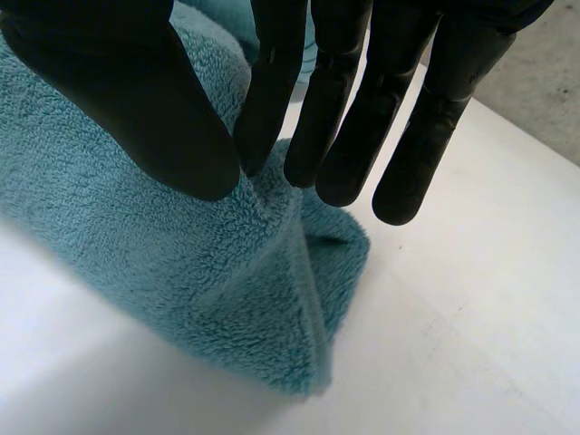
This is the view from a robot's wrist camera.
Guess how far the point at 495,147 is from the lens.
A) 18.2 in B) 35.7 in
A) 18.2 in
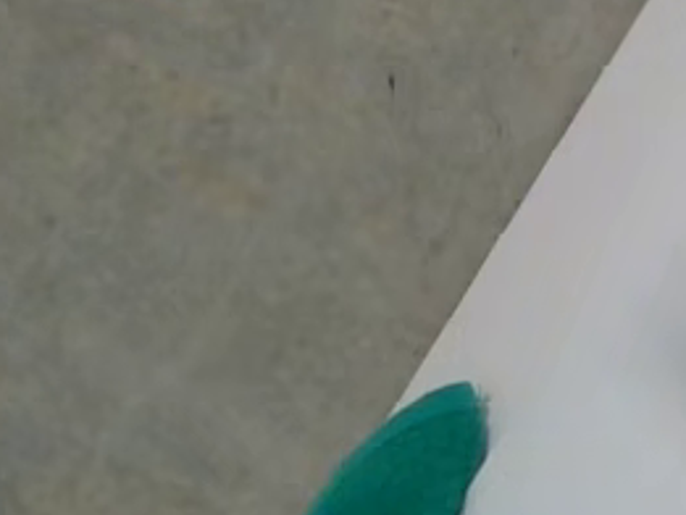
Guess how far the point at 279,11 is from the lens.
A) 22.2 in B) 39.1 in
A) 22.2 in
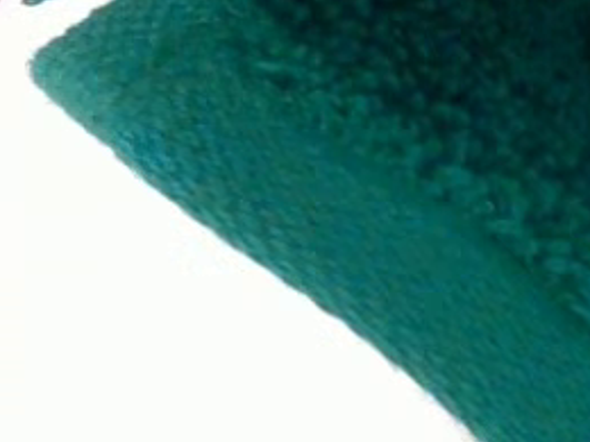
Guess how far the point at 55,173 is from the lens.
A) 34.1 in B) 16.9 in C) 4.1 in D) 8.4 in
B) 16.9 in
